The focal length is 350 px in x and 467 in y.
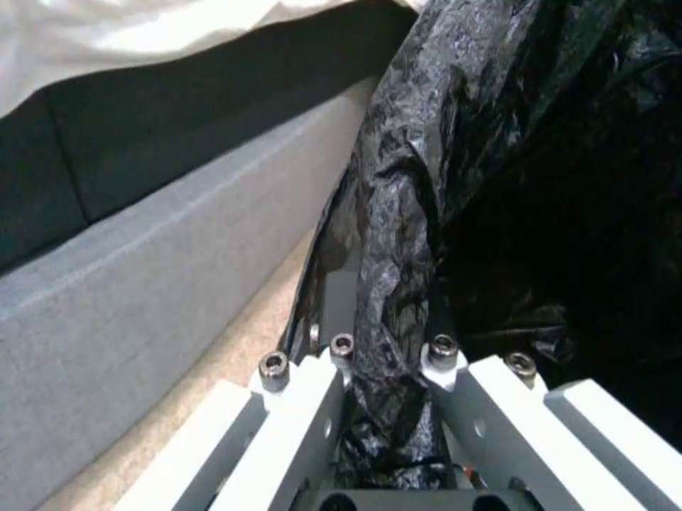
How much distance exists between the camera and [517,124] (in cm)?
13.6

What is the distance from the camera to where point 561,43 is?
132 millimetres

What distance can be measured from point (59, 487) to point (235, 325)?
229mm

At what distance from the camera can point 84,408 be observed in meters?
0.342

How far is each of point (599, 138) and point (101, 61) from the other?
0.330 m

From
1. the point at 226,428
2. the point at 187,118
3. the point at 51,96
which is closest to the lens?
the point at 226,428

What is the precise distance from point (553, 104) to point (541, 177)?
0.041m

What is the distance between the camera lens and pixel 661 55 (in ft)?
0.458

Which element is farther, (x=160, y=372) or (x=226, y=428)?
(x=160, y=372)

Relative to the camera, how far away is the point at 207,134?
40.6 cm

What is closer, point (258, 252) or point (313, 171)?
point (258, 252)

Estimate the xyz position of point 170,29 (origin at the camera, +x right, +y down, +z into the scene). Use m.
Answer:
(-0.145, -0.145, 0.291)

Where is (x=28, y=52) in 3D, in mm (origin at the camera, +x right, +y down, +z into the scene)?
(-203, -100, 225)

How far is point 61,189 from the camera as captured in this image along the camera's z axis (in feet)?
0.957

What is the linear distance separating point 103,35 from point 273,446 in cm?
28.4

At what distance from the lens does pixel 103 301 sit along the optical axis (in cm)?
33.0

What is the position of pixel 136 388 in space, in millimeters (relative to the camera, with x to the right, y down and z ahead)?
(-231, 109, 387)

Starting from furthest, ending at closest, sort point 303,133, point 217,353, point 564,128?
point 303,133, point 217,353, point 564,128

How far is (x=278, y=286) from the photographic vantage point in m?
0.573

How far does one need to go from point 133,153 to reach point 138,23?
10.2 cm

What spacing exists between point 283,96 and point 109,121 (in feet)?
0.822

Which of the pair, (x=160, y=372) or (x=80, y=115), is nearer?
(x=80, y=115)

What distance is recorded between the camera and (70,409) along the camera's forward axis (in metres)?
0.331
